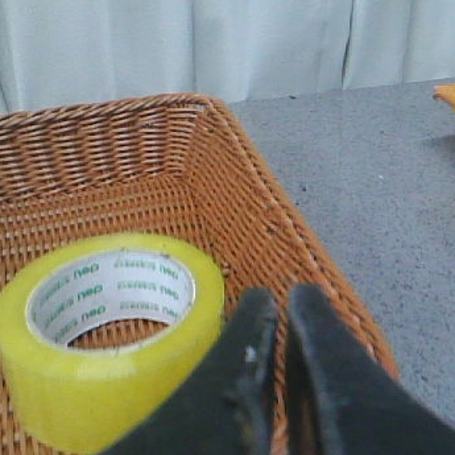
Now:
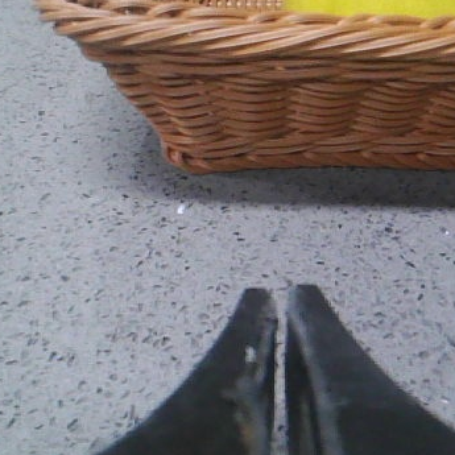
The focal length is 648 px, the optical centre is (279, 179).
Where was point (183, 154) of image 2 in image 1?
out of view
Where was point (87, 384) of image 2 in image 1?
out of view
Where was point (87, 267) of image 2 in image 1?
out of view
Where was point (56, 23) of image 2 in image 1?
out of view
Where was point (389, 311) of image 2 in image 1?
out of view
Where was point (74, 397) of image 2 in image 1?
out of view
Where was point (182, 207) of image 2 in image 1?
out of view
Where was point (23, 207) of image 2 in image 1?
out of view
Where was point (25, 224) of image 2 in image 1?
out of view
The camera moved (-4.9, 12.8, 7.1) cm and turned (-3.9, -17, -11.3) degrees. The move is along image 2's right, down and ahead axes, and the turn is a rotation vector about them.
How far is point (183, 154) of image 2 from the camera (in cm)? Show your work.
Match in image 1: out of view, so can't triangulate
Estimated depth ≈ 23.5 cm
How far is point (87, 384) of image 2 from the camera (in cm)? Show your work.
Match in image 1: out of view, so can't triangulate
Estimated depth ≈ 16.4 cm
